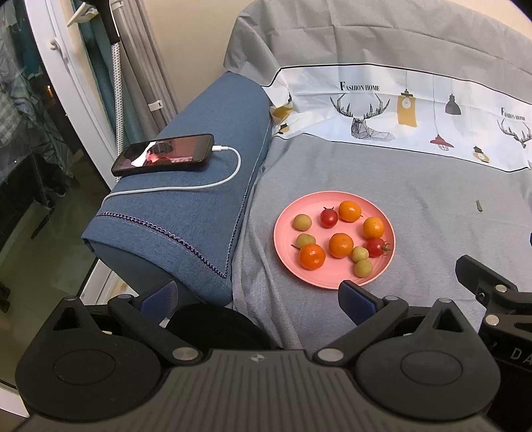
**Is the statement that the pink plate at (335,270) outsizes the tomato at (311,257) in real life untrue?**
no

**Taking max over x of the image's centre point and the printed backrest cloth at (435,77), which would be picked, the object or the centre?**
the object

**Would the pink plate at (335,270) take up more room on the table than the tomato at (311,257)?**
yes

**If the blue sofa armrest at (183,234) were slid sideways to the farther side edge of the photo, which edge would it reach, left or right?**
right

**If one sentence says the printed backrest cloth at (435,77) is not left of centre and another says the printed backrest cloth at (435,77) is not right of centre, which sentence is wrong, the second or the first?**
the second

